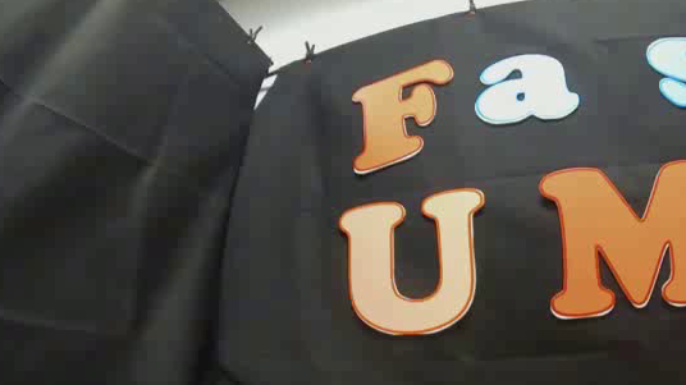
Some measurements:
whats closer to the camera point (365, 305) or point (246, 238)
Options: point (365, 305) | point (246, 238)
point (365, 305)
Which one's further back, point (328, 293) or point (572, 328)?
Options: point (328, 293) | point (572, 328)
point (328, 293)
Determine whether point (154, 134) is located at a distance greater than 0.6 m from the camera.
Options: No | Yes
Yes
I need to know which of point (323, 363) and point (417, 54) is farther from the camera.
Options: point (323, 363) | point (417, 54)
point (417, 54)
